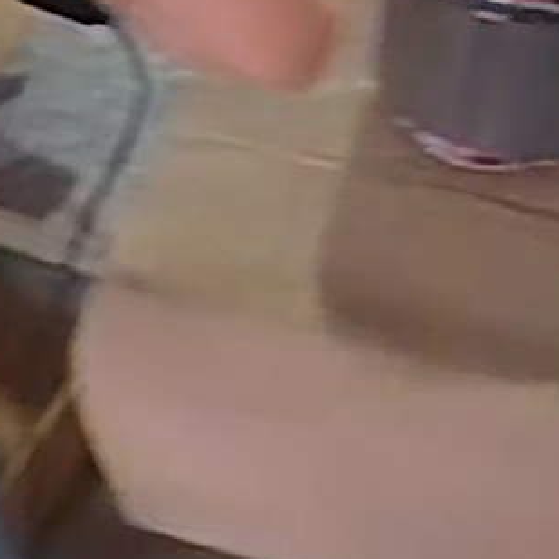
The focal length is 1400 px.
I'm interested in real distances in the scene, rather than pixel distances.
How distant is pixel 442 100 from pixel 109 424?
0.890 ft

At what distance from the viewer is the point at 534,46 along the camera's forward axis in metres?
0.79

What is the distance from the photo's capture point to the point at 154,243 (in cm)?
82.8

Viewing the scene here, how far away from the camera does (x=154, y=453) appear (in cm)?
80.2

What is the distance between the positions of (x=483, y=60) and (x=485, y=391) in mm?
187

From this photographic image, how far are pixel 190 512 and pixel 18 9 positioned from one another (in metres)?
0.36

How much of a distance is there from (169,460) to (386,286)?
16.1cm

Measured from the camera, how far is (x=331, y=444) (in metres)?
0.76

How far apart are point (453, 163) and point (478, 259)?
0.253ft

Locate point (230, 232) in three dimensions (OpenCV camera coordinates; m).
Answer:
(-0.029, -0.028, 0.837)

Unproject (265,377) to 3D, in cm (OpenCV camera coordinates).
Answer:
(-0.8, 5.4, 77.6)

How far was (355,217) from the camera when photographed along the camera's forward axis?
2.806 feet

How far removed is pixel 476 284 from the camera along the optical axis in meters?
0.81

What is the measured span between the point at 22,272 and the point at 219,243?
0.389ft

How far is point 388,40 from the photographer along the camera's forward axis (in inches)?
33.18

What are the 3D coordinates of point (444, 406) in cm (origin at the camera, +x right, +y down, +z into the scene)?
(8.8, 6.8, 75.6)

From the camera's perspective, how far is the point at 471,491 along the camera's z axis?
29.36 inches

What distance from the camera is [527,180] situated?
2.881 ft
